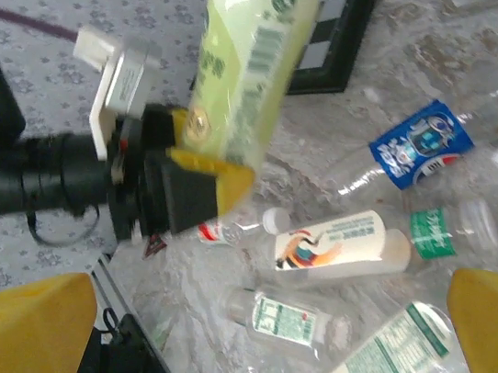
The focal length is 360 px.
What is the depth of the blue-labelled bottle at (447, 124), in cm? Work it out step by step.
Physical size ≈ 5.3 cm
Endpoints: (432, 102), (465, 152)
Apparent size = √((465 - 432)² + (152 - 102)²) = 60 px
Depth = focal length · physical size / apparent size = 360 · 5.3 / 60 = 31.8 cm
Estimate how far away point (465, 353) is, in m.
0.089
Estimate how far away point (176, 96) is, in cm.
80.8
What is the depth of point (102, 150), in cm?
23.4
